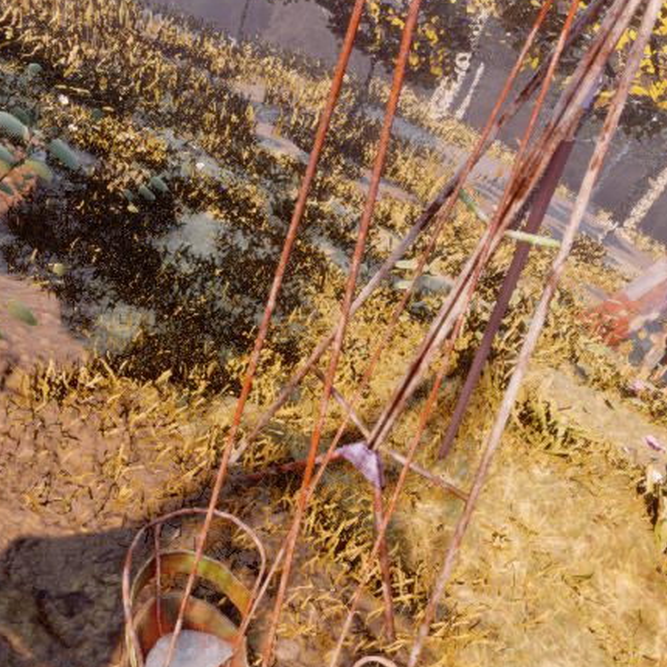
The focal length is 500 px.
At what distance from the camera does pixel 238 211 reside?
13.7 meters

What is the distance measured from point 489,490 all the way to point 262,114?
2478 cm

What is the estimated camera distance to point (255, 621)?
480 centimetres

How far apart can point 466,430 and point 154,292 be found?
20.8 feet

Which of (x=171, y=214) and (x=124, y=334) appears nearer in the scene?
(x=124, y=334)

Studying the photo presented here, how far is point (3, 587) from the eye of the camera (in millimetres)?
4286

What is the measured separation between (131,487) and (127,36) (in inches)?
1167

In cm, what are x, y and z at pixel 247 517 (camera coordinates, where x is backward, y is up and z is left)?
(-567, -211, 97)

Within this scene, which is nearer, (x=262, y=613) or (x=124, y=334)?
(x=262, y=613)

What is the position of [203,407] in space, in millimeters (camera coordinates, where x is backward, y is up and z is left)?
(-6952, -1032, 1782)

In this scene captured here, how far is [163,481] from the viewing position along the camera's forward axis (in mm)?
5383

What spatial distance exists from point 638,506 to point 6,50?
18.7 meters

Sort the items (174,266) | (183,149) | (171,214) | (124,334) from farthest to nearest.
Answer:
(183,149) → (171,214) → (174,266) → (124,334)

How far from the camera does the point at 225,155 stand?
58.5 ft

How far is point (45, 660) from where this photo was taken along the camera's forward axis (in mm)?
4035

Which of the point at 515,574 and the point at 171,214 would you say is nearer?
the point at 515,574

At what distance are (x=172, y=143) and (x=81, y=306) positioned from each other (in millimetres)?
10081

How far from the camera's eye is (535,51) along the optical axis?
18.4 meters

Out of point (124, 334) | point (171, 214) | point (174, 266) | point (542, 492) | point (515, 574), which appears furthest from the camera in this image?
point (171, 214)

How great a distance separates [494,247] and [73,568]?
4946 millimetres

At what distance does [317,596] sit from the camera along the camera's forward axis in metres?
5.03

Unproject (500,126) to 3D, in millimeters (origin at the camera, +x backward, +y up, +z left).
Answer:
(-3673, 1527, -1241)

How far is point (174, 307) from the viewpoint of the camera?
9.47m
